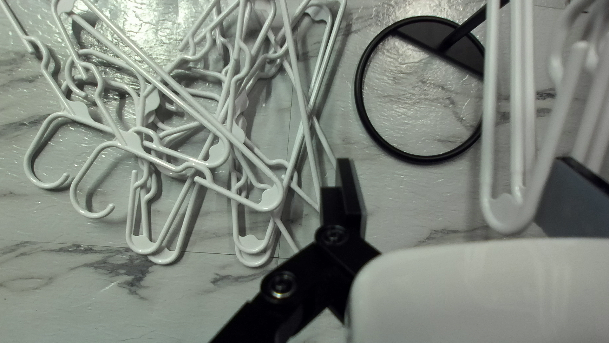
Prompt: In this photo, does the spot at pixel (229, 92) lie less than 20cm from the point the shot was taken from? Return a boolean.
Response: False

Prompt: distance between the spot at pixel (229, 92) and the spot at pixel (391, 202)? I need it in centimeters. Round it. Use a full sentence.
Response: A straight line from the spot at pixel (229, 92) to the spot at pixel (391, 202) would be 21cm long.

Prompt: Say which is more distant from the camera: the spot at pixel (343, 261) or the spot at pixel (540, 116). Use a full sentence.
Response: Ranking the spot at pixel (343, 261) and the spot at pixel (540, 116) by depth, the farther comes out as the spot at pixel (540, 116).

Prompt: How far is the spot at pixel (540, 116) from the spot at pixel (343, 261)? I need it in centimeters. Round it. Use a full sentence.
Response: The vector from the spot at pixel (540, 116) to the spot at pixel (343, 261) has a length of 41cm.

Prompt: how far away is the spot at pixel (302, 230) from the camera in this shot
I need it in centimeters. Round it. Use a full sentence.
Response: In this image, the depth of the spot at pixel (302, 230) is roughly 37cm.

Prompt: how far away is the spot at pixel (391, 202) from the camera in this shot
I need it in centimeters. Round it. Use a full sentence.
Response: The spot at pixel (391, 202) appears at a camera distance of 38cm.

